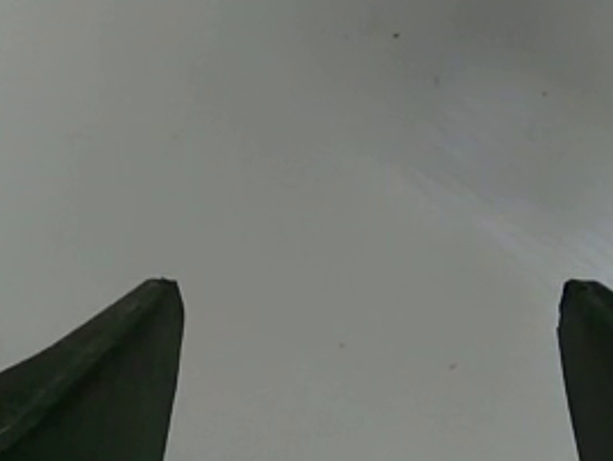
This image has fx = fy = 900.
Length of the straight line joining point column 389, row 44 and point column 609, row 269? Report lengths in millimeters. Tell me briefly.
A string stretched from point column 389, row 44 to point column 609, row 269 would measure 97 mm.
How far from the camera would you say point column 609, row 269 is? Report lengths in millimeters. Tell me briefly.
The distance from the camera to point column 609, row 269 is 271 mm.
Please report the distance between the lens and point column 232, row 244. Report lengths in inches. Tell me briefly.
Point column 232, row 244 is at a depth of 12.8 in.
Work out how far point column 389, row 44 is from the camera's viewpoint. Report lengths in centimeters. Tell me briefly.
Point column 389, row 44 has a depth from the camera of 26.7 cm.
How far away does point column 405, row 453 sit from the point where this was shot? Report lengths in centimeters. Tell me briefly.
Measured from the camera, point column 405, row 453 is 33.7 cm away.
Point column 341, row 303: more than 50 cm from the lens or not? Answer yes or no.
no
